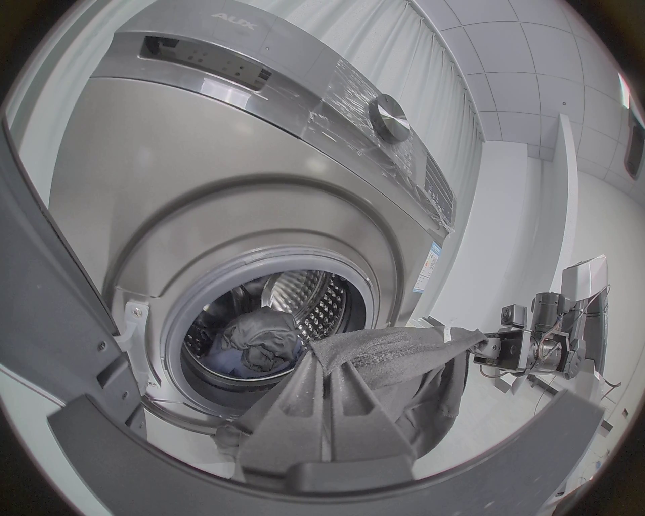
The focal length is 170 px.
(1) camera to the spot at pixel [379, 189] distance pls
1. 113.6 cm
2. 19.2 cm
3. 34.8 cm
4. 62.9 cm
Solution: 2
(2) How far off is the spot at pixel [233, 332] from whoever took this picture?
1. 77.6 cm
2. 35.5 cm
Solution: 2
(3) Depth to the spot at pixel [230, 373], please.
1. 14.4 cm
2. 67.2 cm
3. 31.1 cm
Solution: 3
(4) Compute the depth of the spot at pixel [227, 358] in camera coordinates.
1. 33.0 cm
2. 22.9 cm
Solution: 1
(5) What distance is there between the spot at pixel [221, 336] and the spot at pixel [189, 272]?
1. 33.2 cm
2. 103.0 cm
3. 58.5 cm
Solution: 1
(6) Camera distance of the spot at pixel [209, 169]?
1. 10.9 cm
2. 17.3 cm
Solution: 1
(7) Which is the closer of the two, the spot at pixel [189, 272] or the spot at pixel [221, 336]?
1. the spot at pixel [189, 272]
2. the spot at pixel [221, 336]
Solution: 1
